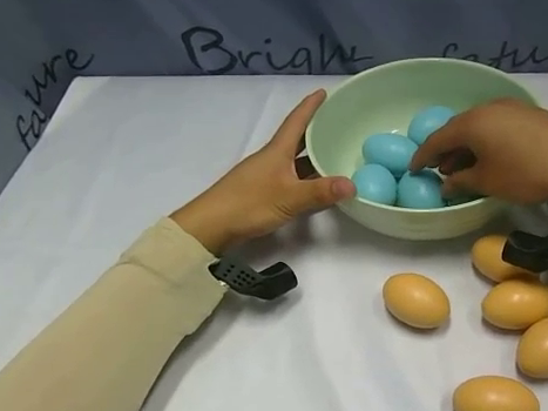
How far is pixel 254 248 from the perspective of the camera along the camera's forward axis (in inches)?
20.40

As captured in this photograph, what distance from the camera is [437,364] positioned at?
15.62 inches

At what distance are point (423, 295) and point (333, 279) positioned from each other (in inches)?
3.38

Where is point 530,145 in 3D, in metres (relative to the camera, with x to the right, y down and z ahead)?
(0.167, -0.046, 0.350)

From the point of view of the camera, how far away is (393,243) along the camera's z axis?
1.600 feet

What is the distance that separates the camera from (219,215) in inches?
17.78

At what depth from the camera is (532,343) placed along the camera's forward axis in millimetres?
362

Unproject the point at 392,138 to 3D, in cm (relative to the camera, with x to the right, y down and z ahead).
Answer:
(11.4, -7.2, 53.9)

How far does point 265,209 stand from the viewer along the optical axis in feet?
1.48

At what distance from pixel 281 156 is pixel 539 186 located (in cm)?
21.0

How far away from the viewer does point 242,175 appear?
0.47 meters

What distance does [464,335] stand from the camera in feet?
1.35

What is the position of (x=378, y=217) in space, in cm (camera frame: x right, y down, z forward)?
(8.6, 1.0, 46.1)

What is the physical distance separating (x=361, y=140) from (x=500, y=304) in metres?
0.23

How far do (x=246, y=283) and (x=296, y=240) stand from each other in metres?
0.09

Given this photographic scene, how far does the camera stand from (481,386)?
34.9 centimetres
